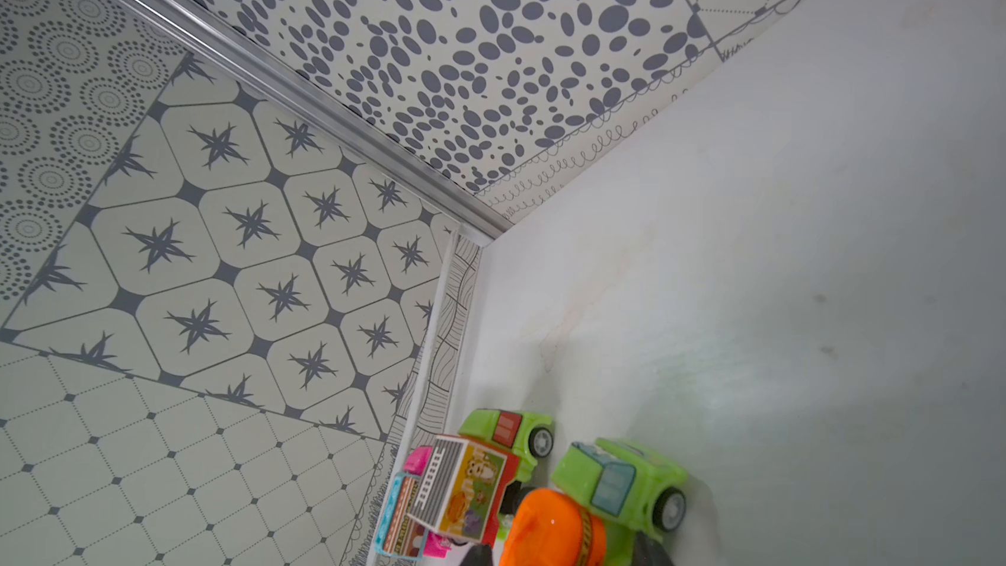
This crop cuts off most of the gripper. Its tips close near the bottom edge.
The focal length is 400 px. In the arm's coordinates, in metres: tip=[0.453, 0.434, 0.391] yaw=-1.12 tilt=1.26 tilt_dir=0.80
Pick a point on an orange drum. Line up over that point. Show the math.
Orange drum: pixel (553, 554)
Going straight down, the gripper lands at: (560, 562)
Gap right in the image ≈ 0.000 m
Gap up in the image ≈ 0.001 m
Image right, in the arm's axes = (cos(yaw), sin(yaw)) = (cos(-1.12), sin(-1.12)) = (0.436, -0.900)
Image up, in the arm's axes = (-sin(yaw), cos(yaw)) = (0.900, 0.436)
Move = gap right × image right + gap up × image up = 0.000 × (0.436, -0.900) + 0.001 × (0.900, 0.436) = (0.001, 0.000) m
Goal = tip + move = (0.453, 0.434) + (0.001, 0.000) = (0.454, 0.434) m
Length of the move = √(0.001² + 0.000²) = 0.001 m
Lined up before moving (within 0.02 m)? 0.001 < 0.02, so yes
